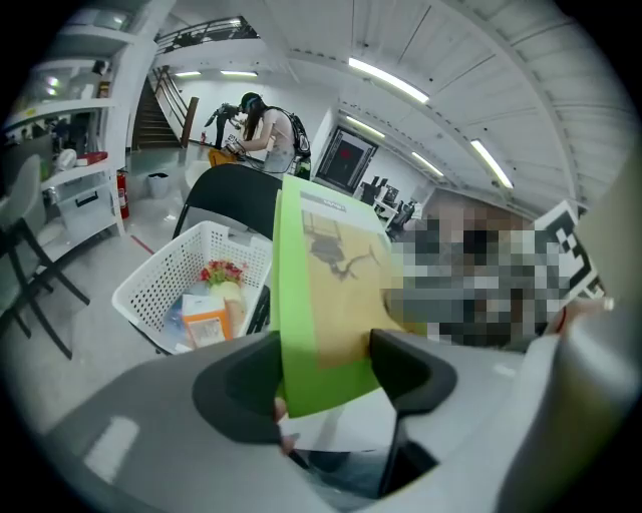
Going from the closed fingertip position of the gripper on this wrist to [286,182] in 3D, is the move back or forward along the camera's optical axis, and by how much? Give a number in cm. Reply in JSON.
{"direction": "forward", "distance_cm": 3.4}

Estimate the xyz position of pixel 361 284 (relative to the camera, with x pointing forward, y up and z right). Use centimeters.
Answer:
(12.3, -2.3, 3.0)

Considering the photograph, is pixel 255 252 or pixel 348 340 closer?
pixel 348 340

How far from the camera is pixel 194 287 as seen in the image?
0.394m

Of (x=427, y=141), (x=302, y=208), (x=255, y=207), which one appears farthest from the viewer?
(x=427, y=141)

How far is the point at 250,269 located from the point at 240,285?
0.232ft

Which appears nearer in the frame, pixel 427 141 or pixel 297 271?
pixel 297 271

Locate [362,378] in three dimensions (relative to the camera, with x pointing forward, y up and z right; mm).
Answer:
(88, -87, 26)

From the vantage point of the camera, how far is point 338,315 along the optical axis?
103 mm

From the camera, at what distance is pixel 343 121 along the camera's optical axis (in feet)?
13.493

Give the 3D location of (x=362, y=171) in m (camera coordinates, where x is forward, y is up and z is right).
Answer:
(5.536, 3.410, 1.510)

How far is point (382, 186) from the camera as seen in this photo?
3029 millimetres

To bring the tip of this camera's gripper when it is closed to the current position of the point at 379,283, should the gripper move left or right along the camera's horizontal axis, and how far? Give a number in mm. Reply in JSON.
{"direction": "right", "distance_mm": 41}

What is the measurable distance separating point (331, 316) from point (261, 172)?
516mm

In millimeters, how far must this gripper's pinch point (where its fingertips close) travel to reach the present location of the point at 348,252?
62

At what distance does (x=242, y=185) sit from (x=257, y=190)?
57 mm

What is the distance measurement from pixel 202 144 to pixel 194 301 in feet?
18.136

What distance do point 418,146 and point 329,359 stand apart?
5.585m

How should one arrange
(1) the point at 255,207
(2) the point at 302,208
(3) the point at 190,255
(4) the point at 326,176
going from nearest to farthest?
1. (2) the point at 302,208
2. (3) the point at 190,255
3. (1) the point at 255,207
4. (4) the point at 326,176

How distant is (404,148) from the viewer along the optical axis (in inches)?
154.53

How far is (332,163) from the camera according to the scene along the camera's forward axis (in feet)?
18.141

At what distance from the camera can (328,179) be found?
5.894 meters

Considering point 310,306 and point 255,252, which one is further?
point 255,252

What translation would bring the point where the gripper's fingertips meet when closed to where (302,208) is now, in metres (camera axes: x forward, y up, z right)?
(0.024, 0.097, -0.029)

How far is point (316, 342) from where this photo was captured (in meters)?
0.088

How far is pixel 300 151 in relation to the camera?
127.3 cm

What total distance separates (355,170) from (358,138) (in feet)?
4.154
